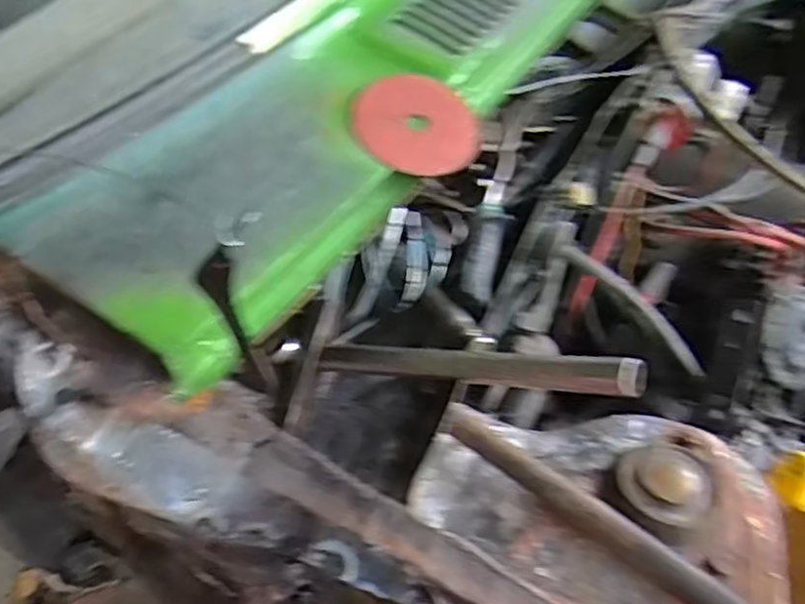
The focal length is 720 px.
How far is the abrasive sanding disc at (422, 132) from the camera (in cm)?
57.0
